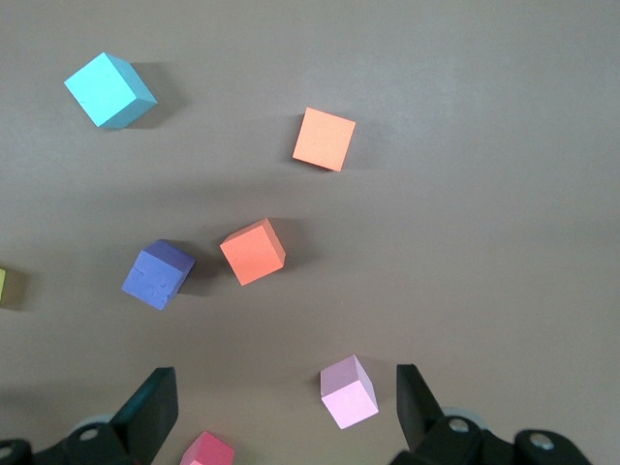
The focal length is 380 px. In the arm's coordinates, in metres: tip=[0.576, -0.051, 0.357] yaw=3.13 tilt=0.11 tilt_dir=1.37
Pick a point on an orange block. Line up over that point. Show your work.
Orange block: at (324, 140)
Spot straight below the gripper: (306, 219)
Offset right in the image ≈ 0.023 m
Offset up in the image ≈ 0.102 m
Image right, in the arm's axes = (cos(yaw), sin(yaw)) = (cos(3.13), sin(3.13)) = (-1.000, 0.012)
Image up, in the arm's axes = (-sin(yaw), cos(yaw)) = (-0.012, -1.000)
Move = offset right × image right + offset up × image up = 0.023 × (-1.000, 0.012) + 0.102 × (-0.012, -1.000) = (-0.024, -0.102) m
Target = tip + move = (0.576, -0.051) + (-0.024, -0.102) = (0.552, -0.153) m
Length of the move = √((-0.024)² + (-0.102)²) = 0.105 m
Lined up before moving (within 0.02 m)? 0.105 ≥ 0.02, so no
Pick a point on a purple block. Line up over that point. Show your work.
Purple block: at (162, 266)
Spot straight below the gripper: (306, 219)
Offset right in the image ≈ -0.181 m
Offset up in the image ≈ -0.049 m
Image right, in the arm's axes = (cos(yaw), sin(yaw)) = (cos(3.13), sin(3.13)) = (-1.000, 0.012)
Image up, in the arm's axes = (-sin(yaw), cos(yaw)) = (-0.012, -1.000)
Move = offset right × image right + offset up × image up = -0.181 × (-1.000, 0.012) + (-0.049) × (-0.012, -1.000) = (0.182, 0.047) m
Target = tip + move = (0.576, -0.051) + (0.182, 0.047) = (0.758, -0.004) m
Length of the move = √(0.182² + 0.047²) = 0.188 m
Lined up before moving (within 0.02 m)? 0.188 ≥ 0.02, so no
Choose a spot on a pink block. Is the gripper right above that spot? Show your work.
Pink block: at (347, 392)
Spot straight below the gripper: (306, 219)
Offset right in the image ≈ 0.053 m
Offset up in the image ≈ -0.230 m
Image right, in the arm's axes = (cos(yaw), sin(yaw)) = (cos(3.13), sin(3.13)) = (-1.000, 0.012)
Image up, in the arm's axes = (-sin(yaw), cos(yaw)) = (-0.012, -1.000)
Move = offset right × image right + offset up × image up = 0.053 × (-1.000, 0.012) + (-0.230) × (-0.012, -1.000) = (-0.050, 0.231) m
Target = tip + move = (0.576, -0.051) + (-0.050, 0.231) = (0.526, 0.180) m
Length of the move = √((-0.050)² + 0.231²) = 0.236 m
Lined up (within 0.02 m)? 0.236 ≥ 0.02, so no
